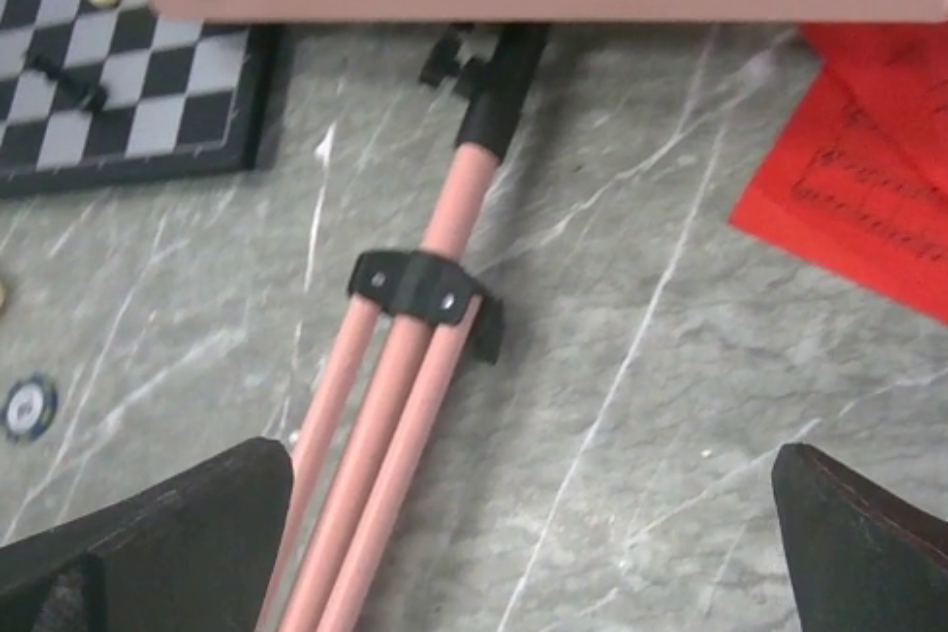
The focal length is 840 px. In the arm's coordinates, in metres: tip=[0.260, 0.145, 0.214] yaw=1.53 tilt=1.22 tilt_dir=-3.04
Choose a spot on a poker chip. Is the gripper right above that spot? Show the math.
Poker chip: pixel (31, 398)
Where the gripper would land: (727, 560)
Offset right in the picture ≈ -0.386 m
Offset up in the picture ≈ 0.097 m
Picture right, in the arm's axes = (cos(yaw), sin(yaw)) = (cos(1.53), sin(1.53)) = (0.041, 0.999)
Picture up, in the arm's axes = (-sin(yaw), cos(yaw)) = (-0.999, 0.041)
Move = offset right × picture right + offset up × picture up = -0.386 × (0.041, 0.999) + 0.097 × (-0.999, 0.041) = (-0.113, -0.382) m
Target = tip + move = (0.260, 0.145) + (-0.113, -0.382) = (0.147, -0.237) m
Distance to move = √((-0.113)² + (-0.382)²) = 0.398 m
Lined up (within 0.02 m)? 0.398 ≥ 0.02, so no
